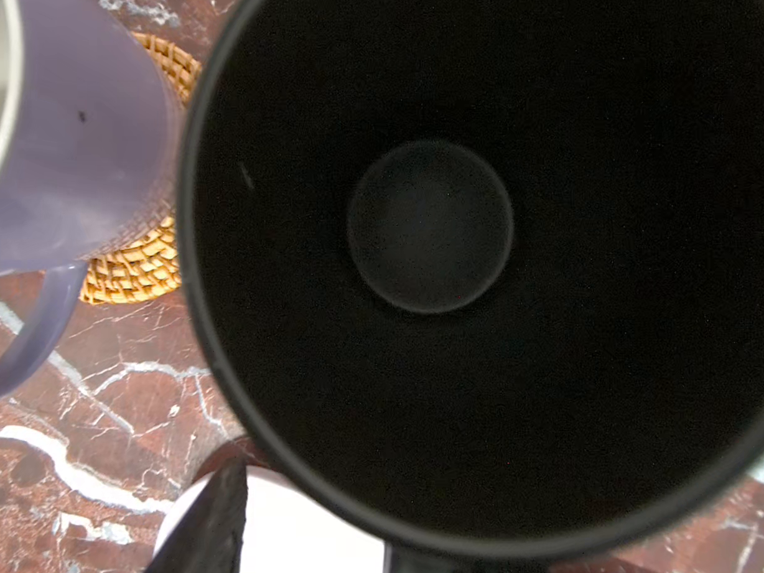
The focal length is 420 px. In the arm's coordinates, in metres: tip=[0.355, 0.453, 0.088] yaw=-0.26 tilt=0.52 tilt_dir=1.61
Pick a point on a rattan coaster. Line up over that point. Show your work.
Rattan coaster: at (129, 276)
Where the gripper would land: (365, 375)
Gap right in the image: about -0.098 m
Gap up in the image: about 0.037 m
Image right, in the arm's axes = (cos(yaw), sin(yaw)) = (cos(-0.26), sin(-0.26)) = (0.966, -0.257)
Image up, in the arm's axes = (-sin(yaw), cos(yaw)) = (0.257, 0.966)
Move = gap right * image right + gap up * image up = -0.098 * (0.966, -0.257) + 0.037 * (0.257, 0.966) = (-0.085, 0.061) m
Target = tip + move = (0.355, 0.453) + (-0.085, 0.061) = (0.270, 0.514) m
Distance to move = sqrt((-0.085)^2 + 0.061^2) = 0.105 m
Already lined up (within 0.02 m)? 0.105 >= 0.02, so no
